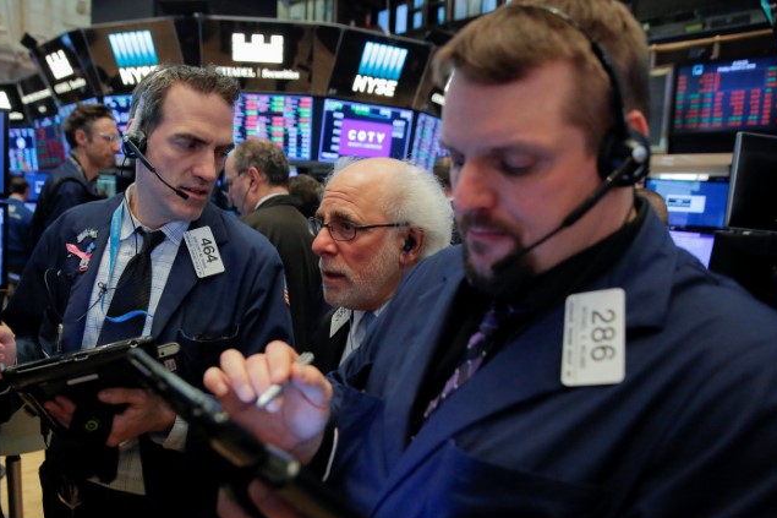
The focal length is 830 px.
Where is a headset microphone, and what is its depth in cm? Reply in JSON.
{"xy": [585, 203], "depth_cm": 66.4}
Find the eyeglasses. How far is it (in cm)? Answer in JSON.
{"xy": [345, 228], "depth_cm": 132.3}
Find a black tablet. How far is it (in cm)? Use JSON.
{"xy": [295, 487], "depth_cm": 56.4}
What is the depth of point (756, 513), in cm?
58.8
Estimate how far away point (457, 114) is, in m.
0.691
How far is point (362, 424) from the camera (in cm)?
77.7
